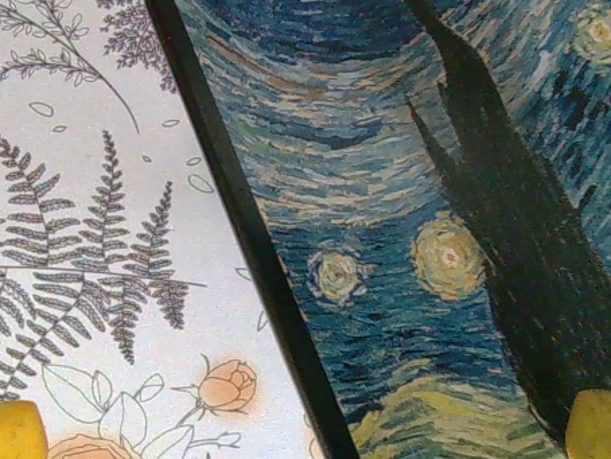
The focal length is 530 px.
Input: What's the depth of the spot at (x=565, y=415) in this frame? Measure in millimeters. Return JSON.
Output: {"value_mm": 97}
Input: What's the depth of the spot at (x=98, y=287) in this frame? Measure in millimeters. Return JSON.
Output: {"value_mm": 174}
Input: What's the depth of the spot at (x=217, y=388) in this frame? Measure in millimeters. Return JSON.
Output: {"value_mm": 174}
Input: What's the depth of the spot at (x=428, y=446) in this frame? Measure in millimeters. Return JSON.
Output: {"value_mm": 95}
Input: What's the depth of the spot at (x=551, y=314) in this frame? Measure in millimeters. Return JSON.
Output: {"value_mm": 99}
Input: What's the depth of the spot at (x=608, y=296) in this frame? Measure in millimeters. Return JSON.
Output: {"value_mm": 100}
